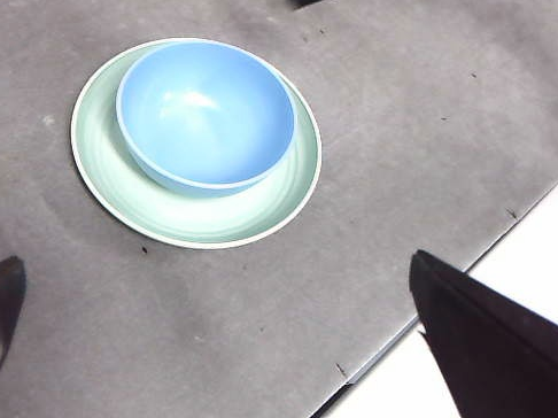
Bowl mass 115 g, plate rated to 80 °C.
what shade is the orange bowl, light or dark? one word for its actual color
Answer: Blue
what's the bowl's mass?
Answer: The bowl's mass is 115 g.
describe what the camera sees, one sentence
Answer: A light blue bowl sits on a pale green plate on a grey surface, with dark gripper fingers at the left and right edges.
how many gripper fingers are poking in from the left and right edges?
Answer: There are two, one on each side.
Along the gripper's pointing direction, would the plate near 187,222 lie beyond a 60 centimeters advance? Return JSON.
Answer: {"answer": false}
